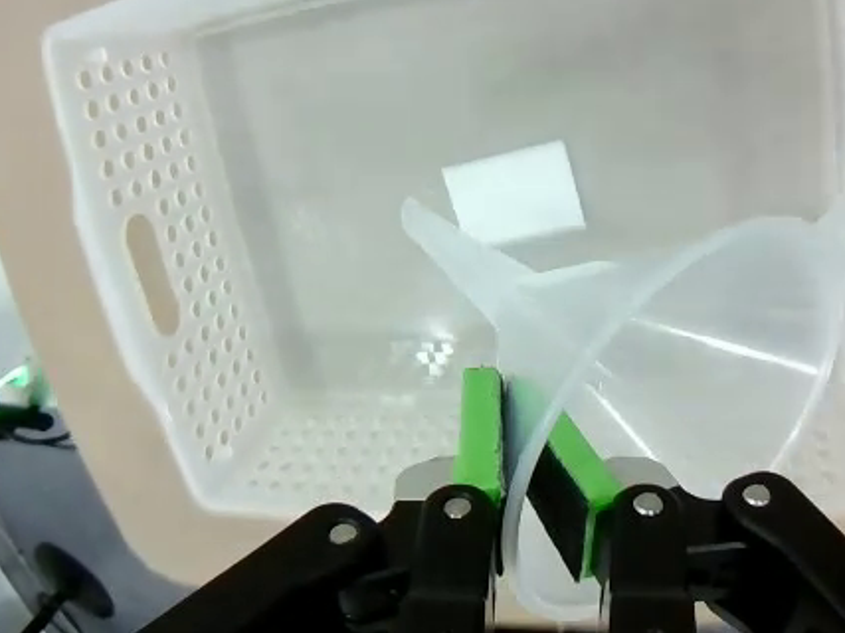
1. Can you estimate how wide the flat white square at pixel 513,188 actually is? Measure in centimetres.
3.5 cm
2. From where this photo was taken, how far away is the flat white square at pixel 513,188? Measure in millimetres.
282 mm
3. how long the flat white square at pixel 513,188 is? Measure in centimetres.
5.0 cm
